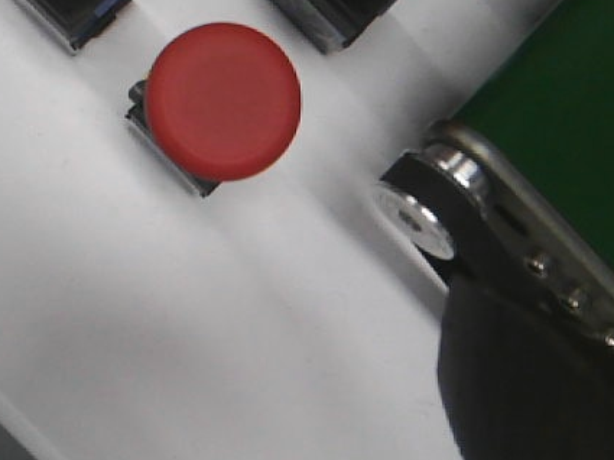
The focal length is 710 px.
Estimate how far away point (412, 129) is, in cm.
25.4
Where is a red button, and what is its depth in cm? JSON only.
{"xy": [221, 100], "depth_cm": 17.0}
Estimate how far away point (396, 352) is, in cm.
24.9
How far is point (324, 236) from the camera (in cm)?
24.7
